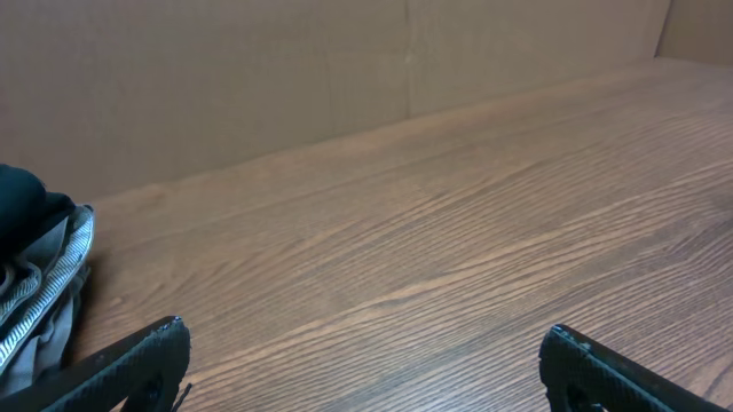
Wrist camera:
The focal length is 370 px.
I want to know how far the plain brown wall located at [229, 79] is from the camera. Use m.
0.539 m
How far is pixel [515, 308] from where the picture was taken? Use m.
0.307 m
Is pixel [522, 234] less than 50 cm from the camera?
yes
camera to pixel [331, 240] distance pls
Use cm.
40.5 cm
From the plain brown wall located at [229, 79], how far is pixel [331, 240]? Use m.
0.306 m
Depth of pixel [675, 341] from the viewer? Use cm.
26.8 cm
